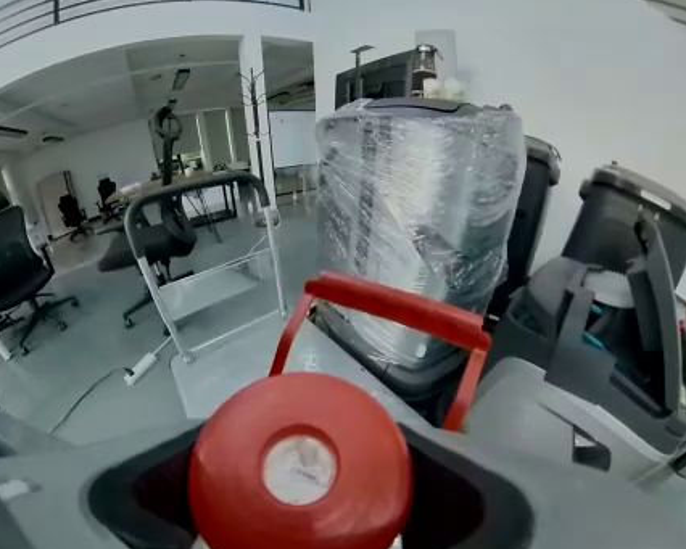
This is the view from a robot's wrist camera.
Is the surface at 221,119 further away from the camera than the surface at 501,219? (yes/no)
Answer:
yes
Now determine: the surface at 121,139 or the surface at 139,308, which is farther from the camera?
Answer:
the surface at 121,139
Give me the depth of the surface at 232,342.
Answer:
0.94 m
